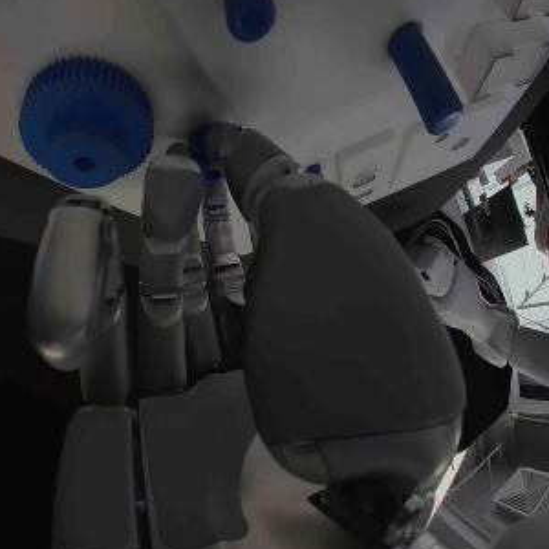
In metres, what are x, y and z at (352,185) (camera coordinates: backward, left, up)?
(-0.229, -0.078, 0.069)

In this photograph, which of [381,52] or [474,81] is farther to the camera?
[474,81]

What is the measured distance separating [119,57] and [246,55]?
49mm

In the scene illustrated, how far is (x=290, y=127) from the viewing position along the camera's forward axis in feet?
0.404

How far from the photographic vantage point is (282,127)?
0.121 metres

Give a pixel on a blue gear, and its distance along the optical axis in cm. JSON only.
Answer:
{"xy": [85, 118], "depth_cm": 6.6}

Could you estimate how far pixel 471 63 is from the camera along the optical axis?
0.100 meters

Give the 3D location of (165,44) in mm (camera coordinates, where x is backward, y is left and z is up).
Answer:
(-68, 41, 67)

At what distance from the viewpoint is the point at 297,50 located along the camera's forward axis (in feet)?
0.243

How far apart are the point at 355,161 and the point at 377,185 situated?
9.0cm

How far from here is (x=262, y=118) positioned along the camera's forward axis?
0.109 meters

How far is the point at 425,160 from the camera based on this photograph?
0.747 feet

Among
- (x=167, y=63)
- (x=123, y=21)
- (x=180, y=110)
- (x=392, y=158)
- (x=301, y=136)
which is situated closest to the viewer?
(x=123, y=21)

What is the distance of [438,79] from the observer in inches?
2.60

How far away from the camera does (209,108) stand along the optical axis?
0.105 meters

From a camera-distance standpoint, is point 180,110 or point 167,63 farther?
point 180,110

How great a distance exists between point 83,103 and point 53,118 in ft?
0.046
